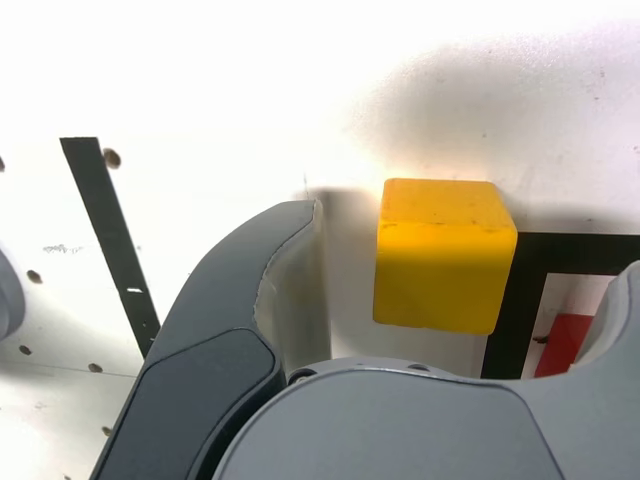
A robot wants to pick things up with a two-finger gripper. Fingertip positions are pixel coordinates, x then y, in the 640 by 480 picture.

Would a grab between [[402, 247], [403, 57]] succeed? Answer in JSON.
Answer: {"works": false, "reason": "finger_hits_object"}

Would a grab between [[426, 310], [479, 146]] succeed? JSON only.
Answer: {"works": true}

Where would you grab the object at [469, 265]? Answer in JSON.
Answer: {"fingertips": [[351, 230], [518, 243]]}

